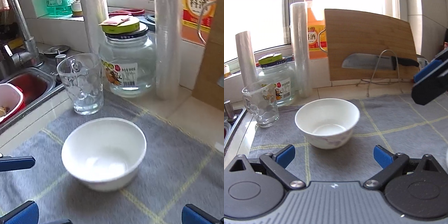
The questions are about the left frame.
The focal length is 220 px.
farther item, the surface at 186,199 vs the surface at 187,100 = The surface at 187,100
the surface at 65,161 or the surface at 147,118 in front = The surface at 65,161
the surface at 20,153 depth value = 35.8 centimeters
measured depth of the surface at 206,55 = 31.4 centimeters
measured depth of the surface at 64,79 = 37.3 centimeters
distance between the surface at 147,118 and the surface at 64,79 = 15.9 centimeters
